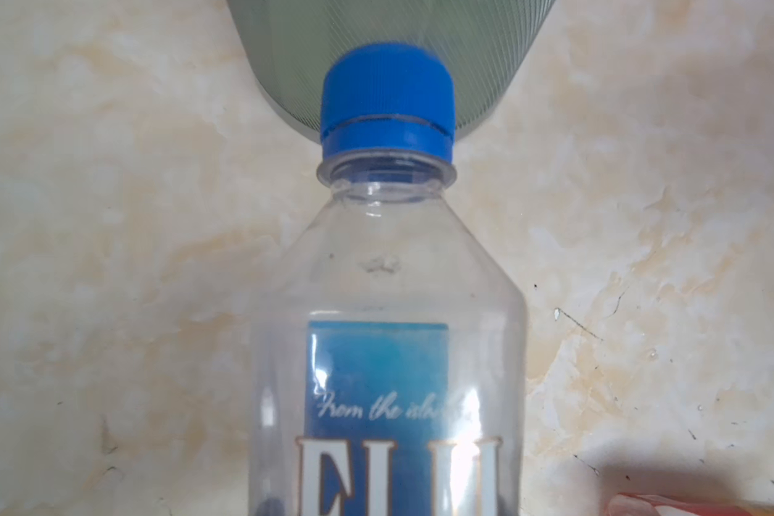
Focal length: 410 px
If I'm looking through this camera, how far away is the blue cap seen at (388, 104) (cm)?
8.2 centimeters.
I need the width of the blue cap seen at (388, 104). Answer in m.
0.028 meters.
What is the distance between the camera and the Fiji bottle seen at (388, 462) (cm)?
6.1 centimeters.
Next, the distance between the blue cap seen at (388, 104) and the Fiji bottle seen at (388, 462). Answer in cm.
6.1 centimeters.
